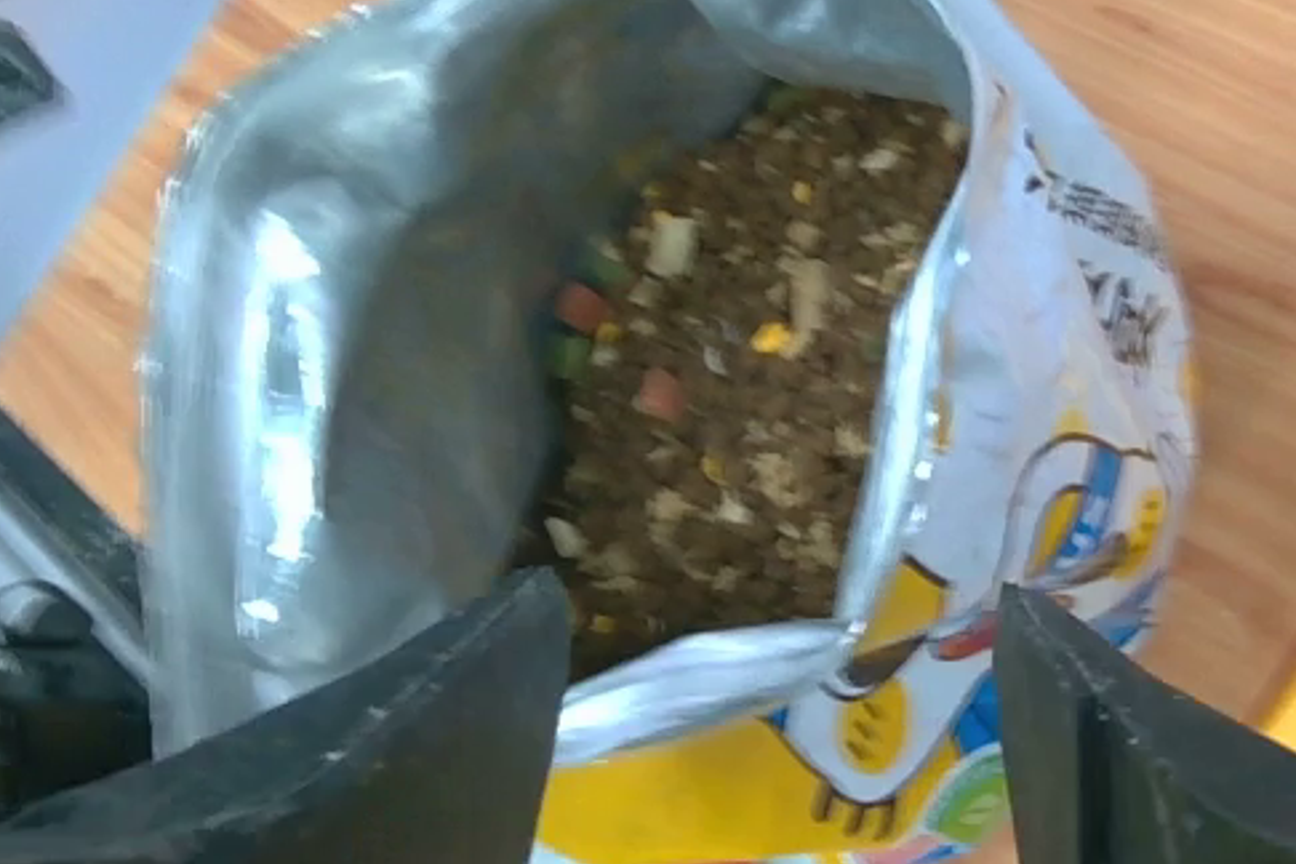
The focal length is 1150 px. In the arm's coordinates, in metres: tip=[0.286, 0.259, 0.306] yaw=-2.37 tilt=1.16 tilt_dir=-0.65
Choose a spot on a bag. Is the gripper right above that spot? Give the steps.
Bag: at (404, 177)
Where the gripper would land: (821, 617)
Gap right in the picture: about -0.097 m
Gap up in the picture: about 0.097 m
Picture right, in the arm's axes = (cos(yaw), sin(yaw)) = (cos(-2.37), sin(-2.37)) = (-0.717, -0.697)
Picture up, in the arm's axes = (-sin(yaw), cos(yaw)) = (0.697, -0.717)
Move = gap right * picture right + gap up * picture up = -0.097 * (-0.717, -0.697) + 0.097 * (0.697, -0.717) = (0.137, -0.002) m
New position = tip + move = (0.286, 0.259) + (0.137, -0.002) = (0.423, 0.257) m
Length of the move = sqrt(0.137^2 + (-0.002)^2) = 0.137 m
Lined up (within 0.02 m)? 0.137 >= 0.02, so no
